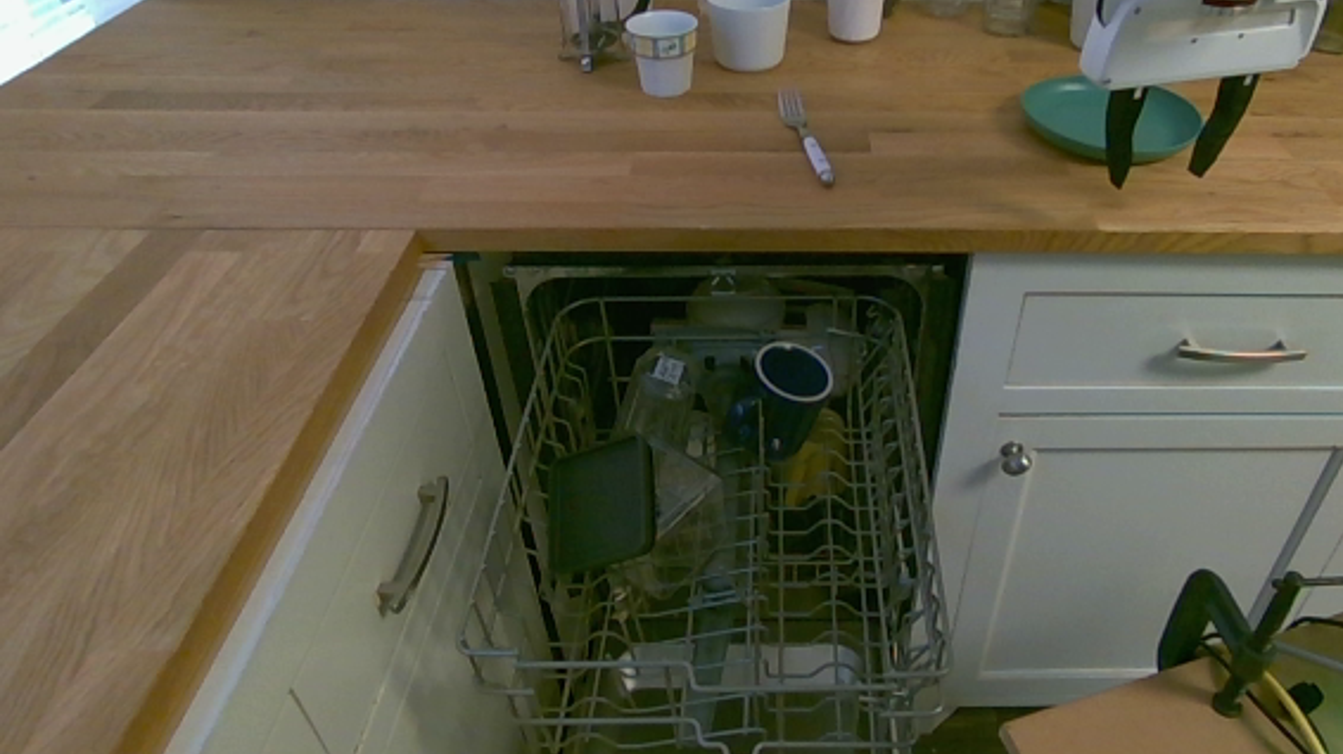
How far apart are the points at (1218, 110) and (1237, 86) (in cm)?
2.7
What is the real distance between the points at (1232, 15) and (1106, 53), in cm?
10.8
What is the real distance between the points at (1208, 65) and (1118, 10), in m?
0.105
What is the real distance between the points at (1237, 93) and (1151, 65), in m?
0.104
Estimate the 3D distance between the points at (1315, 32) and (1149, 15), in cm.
15.9
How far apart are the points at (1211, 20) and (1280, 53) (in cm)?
8.1
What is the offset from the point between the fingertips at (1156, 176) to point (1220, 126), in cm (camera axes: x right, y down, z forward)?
4.3, -3.8, -2.7
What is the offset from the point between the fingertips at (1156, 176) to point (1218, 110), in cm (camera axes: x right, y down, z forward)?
4.1, -5.2, -2.7
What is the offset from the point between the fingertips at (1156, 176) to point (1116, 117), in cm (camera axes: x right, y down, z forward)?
-5.4, -4.1, -4.9
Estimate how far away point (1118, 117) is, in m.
0.778
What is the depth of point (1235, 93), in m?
0.784
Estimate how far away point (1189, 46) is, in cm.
73.5
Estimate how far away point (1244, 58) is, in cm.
75.5
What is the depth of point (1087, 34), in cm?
73.5
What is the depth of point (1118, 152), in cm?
79.4
